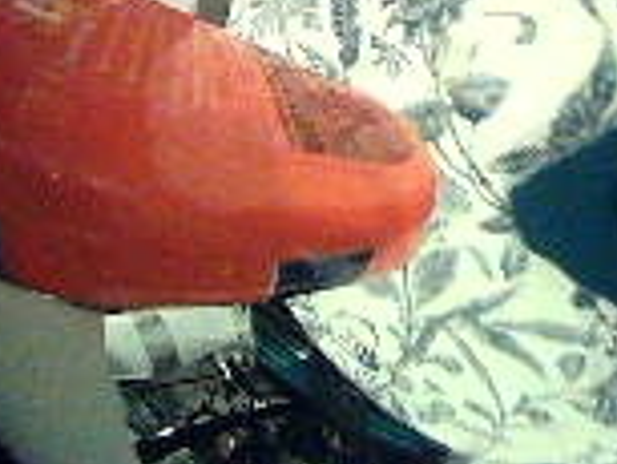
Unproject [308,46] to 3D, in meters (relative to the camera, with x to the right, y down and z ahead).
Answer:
(-0.010, -0.164, 0.251)

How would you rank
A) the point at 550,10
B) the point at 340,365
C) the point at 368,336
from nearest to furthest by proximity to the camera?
the point at 550,10 < the point at 368,336 < the point at 340,365

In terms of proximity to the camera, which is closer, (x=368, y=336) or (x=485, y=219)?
(x=485, y=219)

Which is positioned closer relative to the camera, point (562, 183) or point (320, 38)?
point (562, 183)

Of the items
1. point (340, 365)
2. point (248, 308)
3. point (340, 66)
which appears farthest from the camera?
point (248, 308)

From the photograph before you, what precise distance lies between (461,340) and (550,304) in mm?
72

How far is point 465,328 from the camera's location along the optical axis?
0.702 feet

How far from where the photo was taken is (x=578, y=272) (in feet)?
0.434

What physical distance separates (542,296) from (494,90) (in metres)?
0.141

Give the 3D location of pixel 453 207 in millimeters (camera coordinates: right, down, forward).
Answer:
(95, -12, 194)

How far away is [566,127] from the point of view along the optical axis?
0.415 ft

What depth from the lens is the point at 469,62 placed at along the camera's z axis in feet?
0.509

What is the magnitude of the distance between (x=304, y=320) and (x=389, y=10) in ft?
0.989

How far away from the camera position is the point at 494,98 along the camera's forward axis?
152mm

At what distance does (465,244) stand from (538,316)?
71 mm

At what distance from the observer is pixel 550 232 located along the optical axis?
0.139 m

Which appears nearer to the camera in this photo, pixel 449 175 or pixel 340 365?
pixel 449 175

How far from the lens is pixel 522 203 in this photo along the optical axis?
0.150 m

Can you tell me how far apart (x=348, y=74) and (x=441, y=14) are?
9.2 centimetres

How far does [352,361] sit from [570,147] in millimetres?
263

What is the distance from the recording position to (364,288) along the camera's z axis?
0.268m

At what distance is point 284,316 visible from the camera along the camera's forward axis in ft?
1.566

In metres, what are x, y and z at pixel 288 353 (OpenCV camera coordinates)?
(-0.038, 0.183, 0.496)
